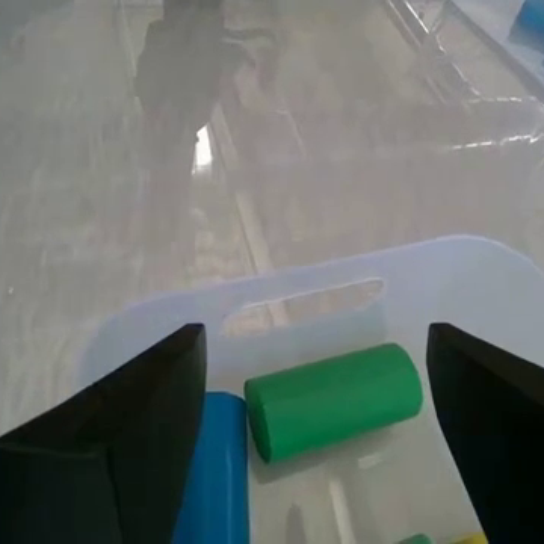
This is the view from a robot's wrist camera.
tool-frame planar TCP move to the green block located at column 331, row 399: 12 millimeters to the right and 47 millimeters down
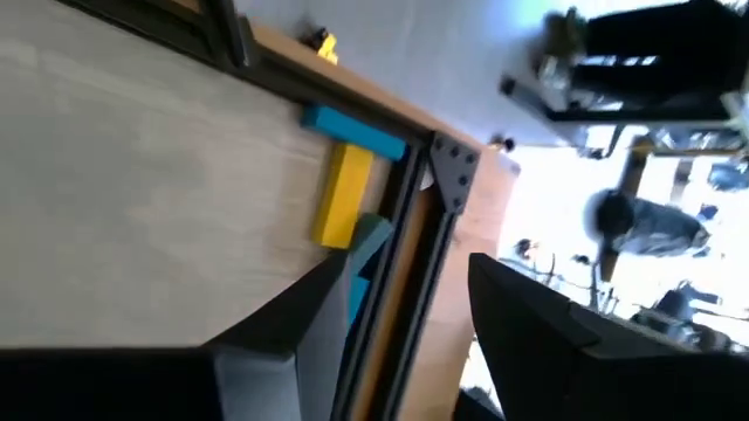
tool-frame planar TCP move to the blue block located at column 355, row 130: 23 millimeters to the left and 13 millimeters up
